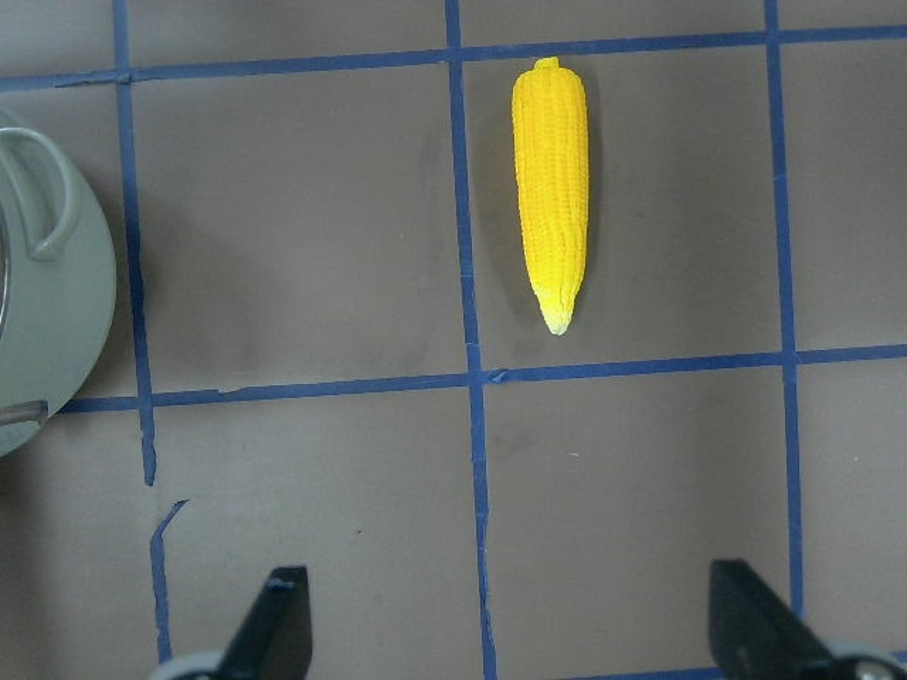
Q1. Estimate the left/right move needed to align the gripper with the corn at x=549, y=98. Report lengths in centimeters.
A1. 4.7 right

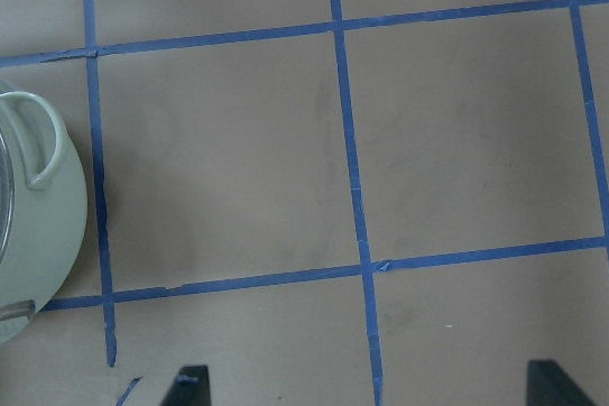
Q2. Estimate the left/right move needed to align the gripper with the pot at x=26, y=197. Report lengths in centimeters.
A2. 22.8 left

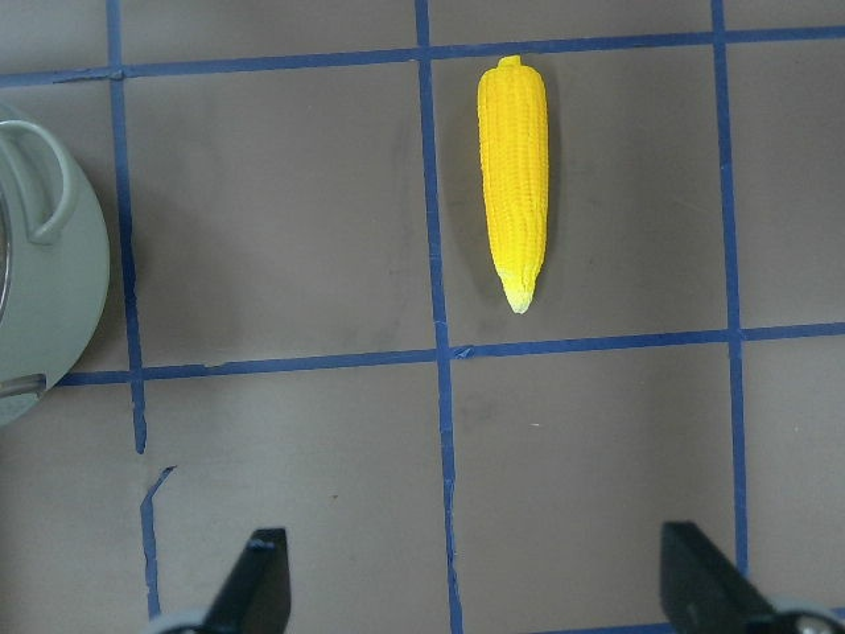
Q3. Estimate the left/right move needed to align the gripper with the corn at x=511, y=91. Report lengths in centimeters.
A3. 4.7 right

